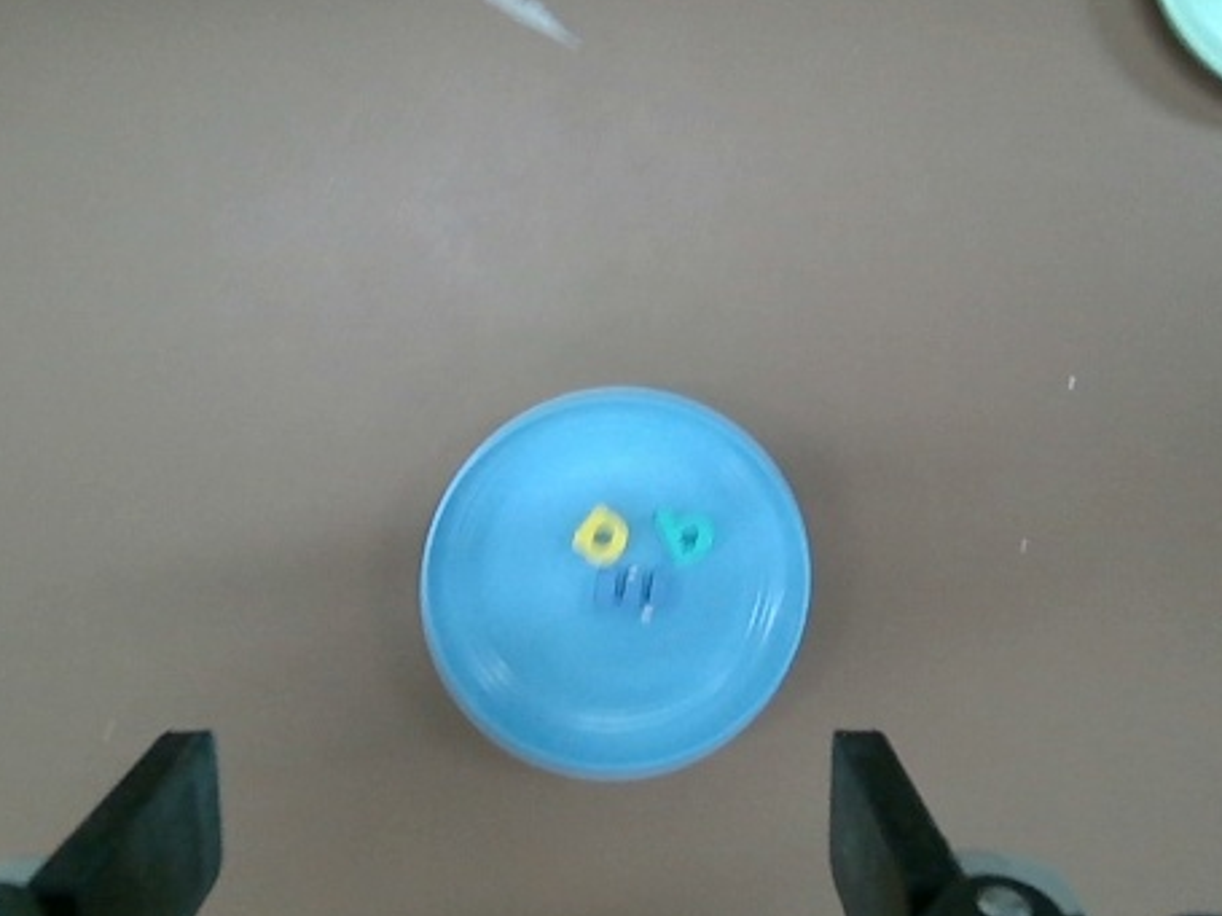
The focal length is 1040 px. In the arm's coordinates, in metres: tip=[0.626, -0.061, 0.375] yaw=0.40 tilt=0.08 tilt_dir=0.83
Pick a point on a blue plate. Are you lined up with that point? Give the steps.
Blue plate: at (619, 637)
Going straight down, the gripper lands at: (525, 444)
Offset right in the picture ~ 0.046 m
Offset up in the picture ~ -0.104 m
Picture right, in the arm's axes = (cos(yaw), sin(yaw)) = (cos(0.40), sin(0.40)) = (0.921, 0.389)
Picture up, in the arm's axes = (-sin(yaw), cos(yaw)) = (-0.389, 0.921)
Move = offset right * picture right + offset up * picture up = 0.046 * (0.921, 0.389) + (-0.104) * (-0.389, 0.921) = (0.083, -0.078) m
New position = tip + move = (0.626, -0.061) + (0.083, -0.078) = (0.709, -0.139) m
Distance to move = sqrt(0.083**2 + (-0.078)**2) = 0.114 m
Lined up (within 0.02 m)? 0.114 >= 0.02, so no
